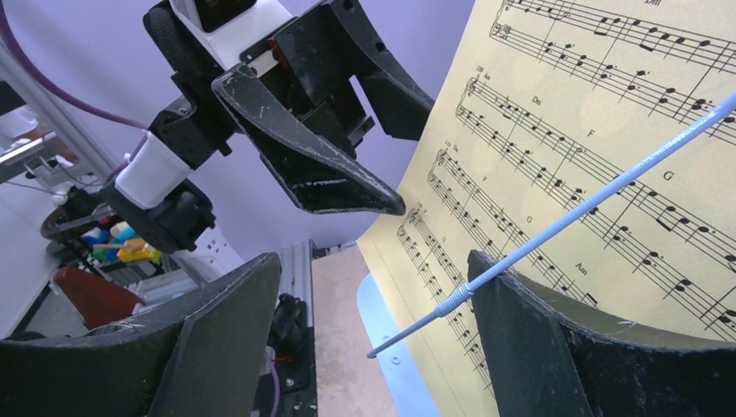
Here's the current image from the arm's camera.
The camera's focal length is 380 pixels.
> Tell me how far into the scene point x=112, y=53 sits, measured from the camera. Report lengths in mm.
It's roughly 654 mm from the lens.
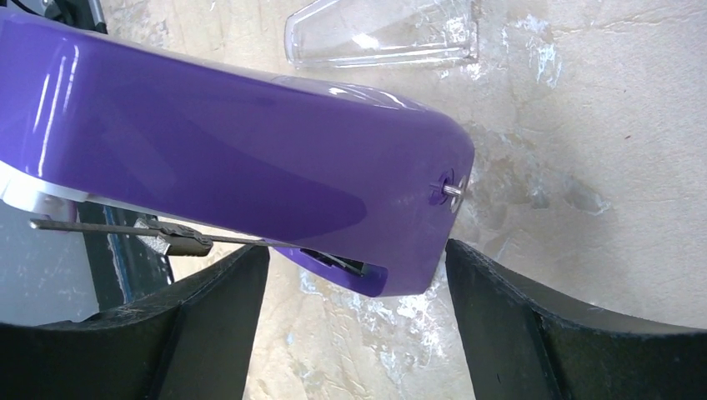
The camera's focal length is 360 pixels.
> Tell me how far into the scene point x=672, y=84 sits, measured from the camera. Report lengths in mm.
It's roughly 179 mm from the lens.
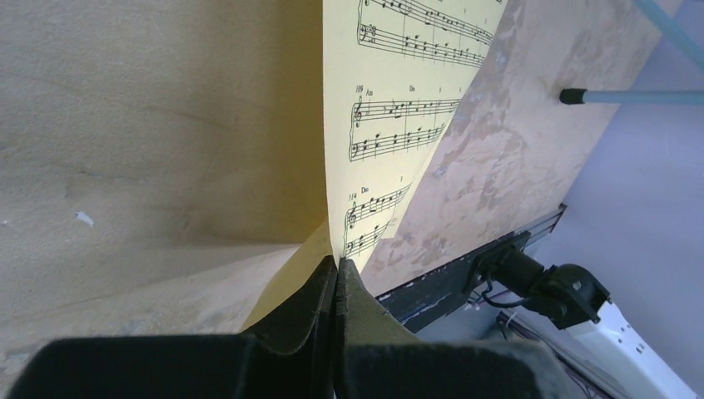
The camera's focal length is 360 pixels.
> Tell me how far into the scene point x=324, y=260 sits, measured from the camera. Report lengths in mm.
It's roughly 129 mm from the lens.
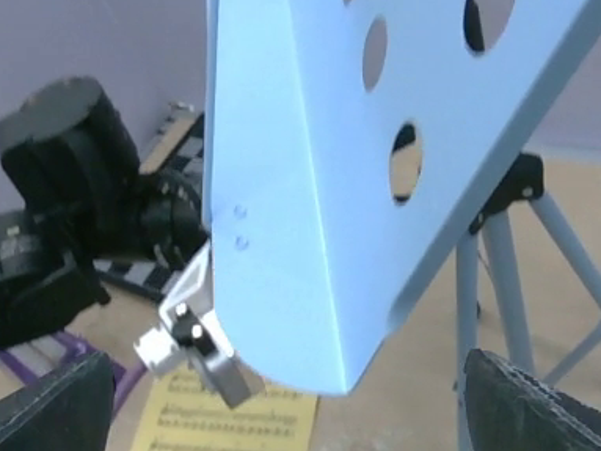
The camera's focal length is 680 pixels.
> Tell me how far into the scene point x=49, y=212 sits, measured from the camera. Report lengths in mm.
It's roughly 408 mm from the lens.
